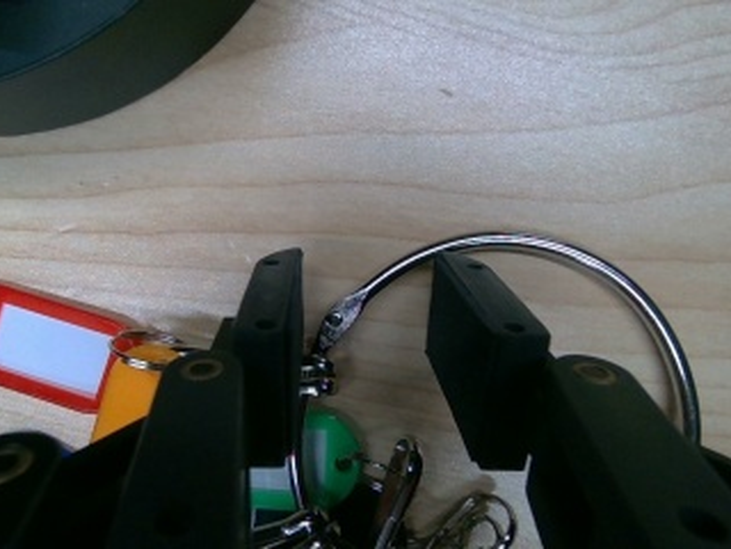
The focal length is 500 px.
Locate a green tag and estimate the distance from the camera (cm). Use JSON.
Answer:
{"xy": [327, 451], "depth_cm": 10.6}

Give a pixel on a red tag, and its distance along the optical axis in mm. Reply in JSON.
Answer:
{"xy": [30, 346], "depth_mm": 104}

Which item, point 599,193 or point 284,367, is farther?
point 599,193

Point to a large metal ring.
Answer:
[574, 252]

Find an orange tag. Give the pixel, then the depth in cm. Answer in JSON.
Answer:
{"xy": [122, 396], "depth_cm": 8.5}

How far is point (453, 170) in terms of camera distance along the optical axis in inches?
4.29

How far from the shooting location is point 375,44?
0.106m

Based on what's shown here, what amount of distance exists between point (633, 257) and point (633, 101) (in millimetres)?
33

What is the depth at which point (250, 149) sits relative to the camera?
107 mm

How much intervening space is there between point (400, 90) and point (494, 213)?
0.109 ft

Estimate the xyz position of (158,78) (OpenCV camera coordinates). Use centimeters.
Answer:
(-4.4, -4.1, 10.1)

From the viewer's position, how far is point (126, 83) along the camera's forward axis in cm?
9.5

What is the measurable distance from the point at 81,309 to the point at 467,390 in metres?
0.085

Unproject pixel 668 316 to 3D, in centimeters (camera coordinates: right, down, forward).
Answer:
(6.6, 0.9, 11.3)

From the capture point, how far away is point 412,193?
0.358 feet

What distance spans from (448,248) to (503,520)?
0.063m

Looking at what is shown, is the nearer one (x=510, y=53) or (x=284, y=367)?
(x=284, y=367)

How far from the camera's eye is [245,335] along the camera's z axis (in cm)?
7.0

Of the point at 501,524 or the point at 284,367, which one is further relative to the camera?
the point at 501,524

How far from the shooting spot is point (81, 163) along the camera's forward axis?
106 mm

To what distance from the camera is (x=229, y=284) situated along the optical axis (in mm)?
110
